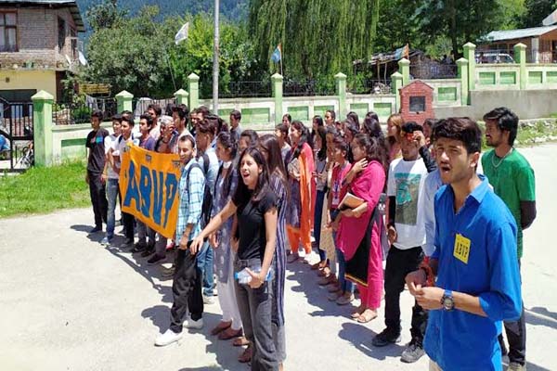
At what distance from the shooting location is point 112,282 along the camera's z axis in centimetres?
627

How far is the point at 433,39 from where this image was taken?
32812 millimetres

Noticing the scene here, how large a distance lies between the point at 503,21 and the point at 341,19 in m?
12.3

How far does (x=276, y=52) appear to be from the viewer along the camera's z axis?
72.5ft

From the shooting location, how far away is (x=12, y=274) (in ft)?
21.6

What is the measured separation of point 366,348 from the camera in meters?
4.47

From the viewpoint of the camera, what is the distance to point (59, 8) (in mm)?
27688

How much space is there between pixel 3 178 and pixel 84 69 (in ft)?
57.8

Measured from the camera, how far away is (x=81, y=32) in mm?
38406

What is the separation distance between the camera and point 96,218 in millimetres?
8469

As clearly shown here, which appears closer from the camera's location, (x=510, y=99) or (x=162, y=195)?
(x=162, y=195)

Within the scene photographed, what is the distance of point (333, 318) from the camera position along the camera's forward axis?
5141 mm

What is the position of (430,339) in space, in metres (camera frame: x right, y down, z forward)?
(0.75, 0.76, 2.67)

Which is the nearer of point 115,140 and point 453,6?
point 115,140

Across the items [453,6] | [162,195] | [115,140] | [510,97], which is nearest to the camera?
[162,195]

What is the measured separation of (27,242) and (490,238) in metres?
7.52

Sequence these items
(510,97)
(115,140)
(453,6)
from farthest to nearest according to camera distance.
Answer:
(453,6) > (510,97) > (115,140)

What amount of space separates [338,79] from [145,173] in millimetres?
13972

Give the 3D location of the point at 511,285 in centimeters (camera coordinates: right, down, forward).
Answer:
(95, 41, 220)

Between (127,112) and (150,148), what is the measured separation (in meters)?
0.85

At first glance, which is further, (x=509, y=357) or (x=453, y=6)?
(x=453, y=6)

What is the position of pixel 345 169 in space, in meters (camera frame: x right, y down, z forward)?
(0.68, -0.16, 5.45)

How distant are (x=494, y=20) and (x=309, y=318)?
94.7ft
